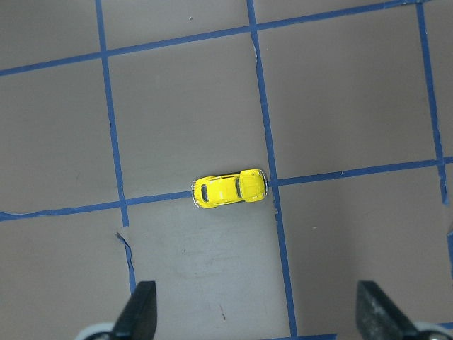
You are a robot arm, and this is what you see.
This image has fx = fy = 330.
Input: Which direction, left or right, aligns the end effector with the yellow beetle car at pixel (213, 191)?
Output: Left.
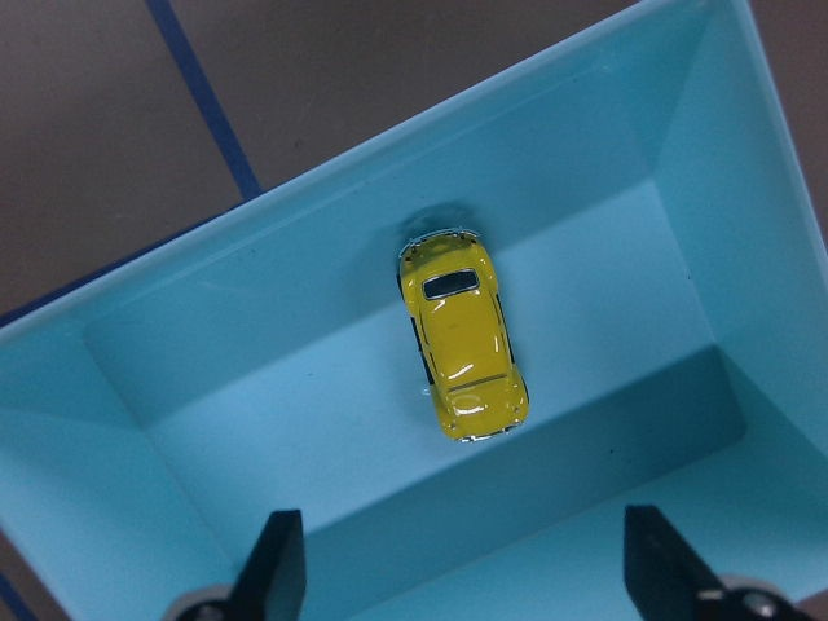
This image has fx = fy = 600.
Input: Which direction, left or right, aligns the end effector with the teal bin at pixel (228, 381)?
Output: Left.
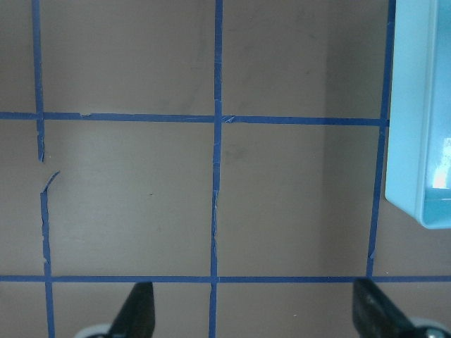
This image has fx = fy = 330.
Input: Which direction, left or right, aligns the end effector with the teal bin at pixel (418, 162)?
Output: Right.
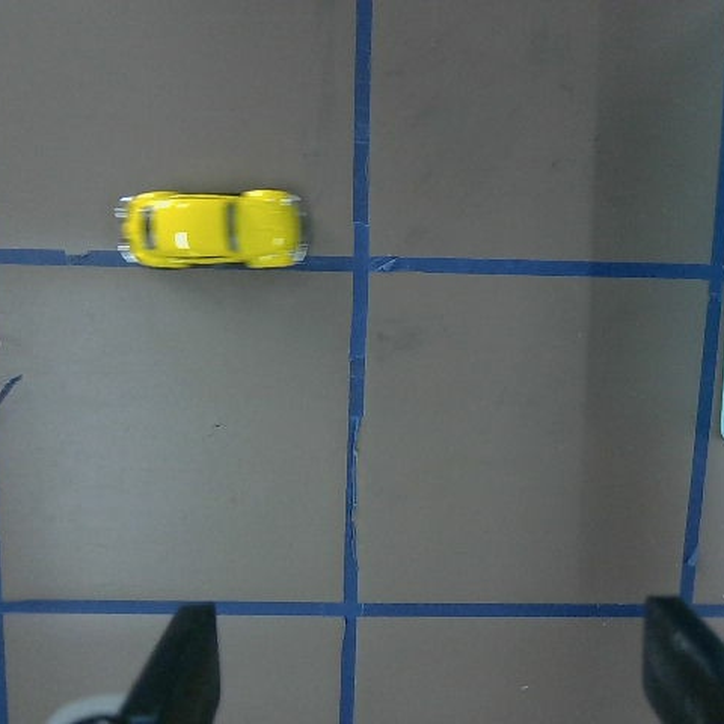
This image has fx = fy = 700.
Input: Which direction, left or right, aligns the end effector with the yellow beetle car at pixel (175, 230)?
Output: Left.
